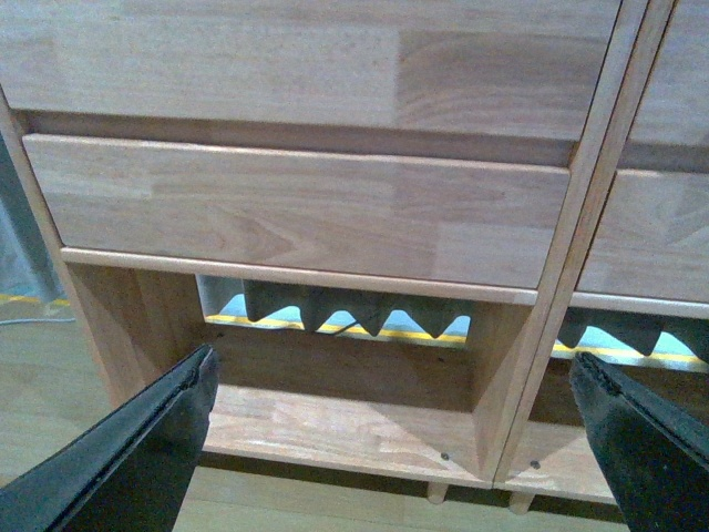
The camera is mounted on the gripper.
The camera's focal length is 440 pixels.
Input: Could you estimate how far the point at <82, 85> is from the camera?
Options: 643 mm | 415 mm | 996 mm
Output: 415 mm
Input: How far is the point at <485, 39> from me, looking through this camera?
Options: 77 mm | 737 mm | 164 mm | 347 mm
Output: 347 mm
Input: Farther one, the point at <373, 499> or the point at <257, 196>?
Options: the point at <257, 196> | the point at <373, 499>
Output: the point at <373, 499>
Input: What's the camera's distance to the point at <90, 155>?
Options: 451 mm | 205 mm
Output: 451 mm
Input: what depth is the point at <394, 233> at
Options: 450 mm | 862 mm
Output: 450 mm
